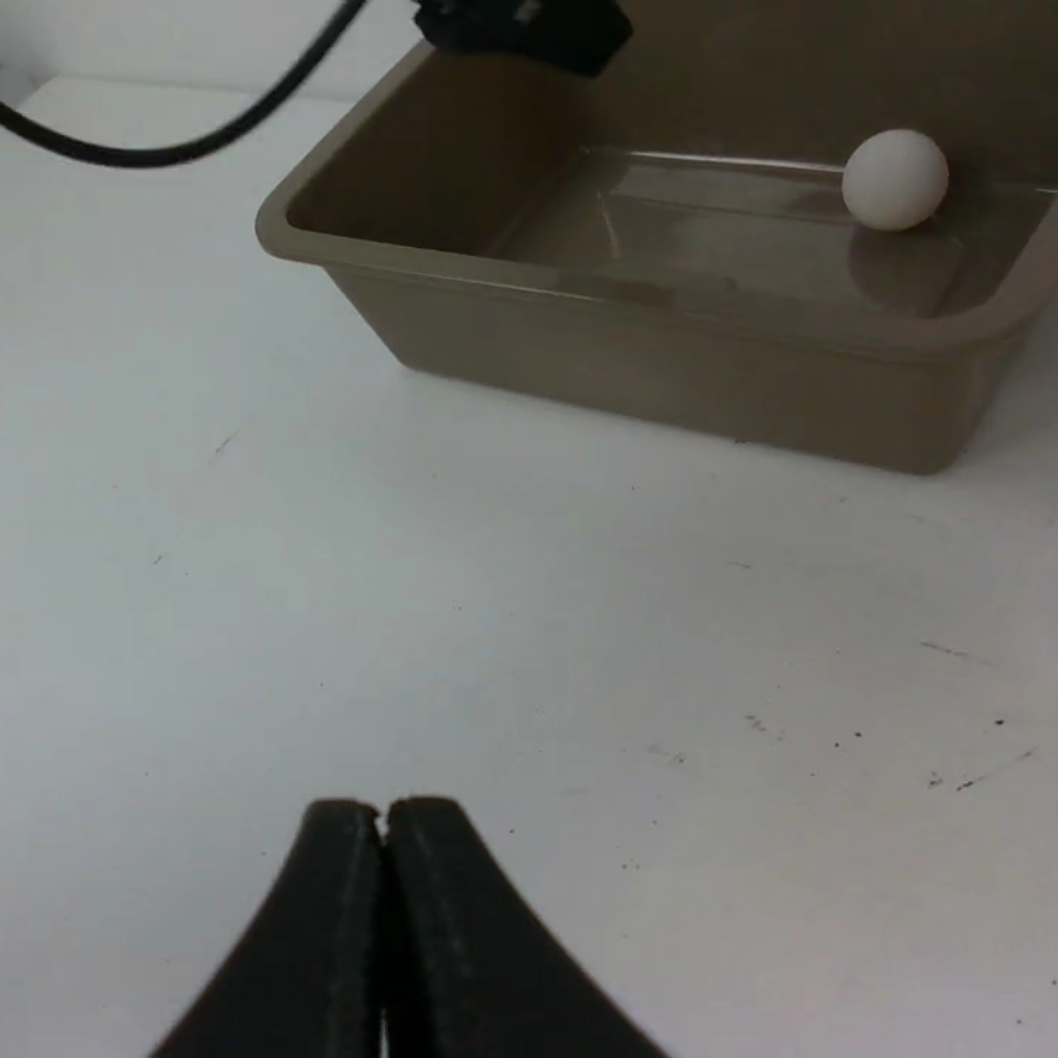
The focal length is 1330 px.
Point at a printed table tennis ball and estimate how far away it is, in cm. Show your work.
Position in the image: (894, 185)
Edge pixels: (873, 136), (916, 223)
Apparent size = √((916 - 873)² + (223 - 136)²) = 97 px
Actual size ≈ 3.8 cm
Distance from the camera = focal length × actual size / apparent size = 1330 × 3.8 / 97 = 52.1 cm
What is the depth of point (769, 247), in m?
0.57
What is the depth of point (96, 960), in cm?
44.3
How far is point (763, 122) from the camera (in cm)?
59.4
